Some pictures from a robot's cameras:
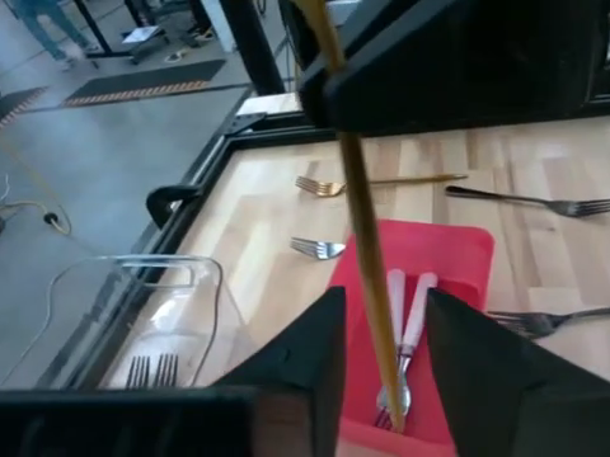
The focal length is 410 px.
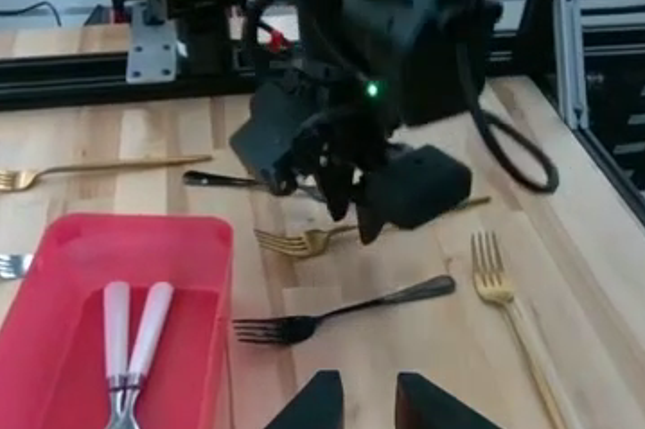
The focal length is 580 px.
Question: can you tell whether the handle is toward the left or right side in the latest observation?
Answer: left

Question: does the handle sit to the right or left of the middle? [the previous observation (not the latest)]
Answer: right

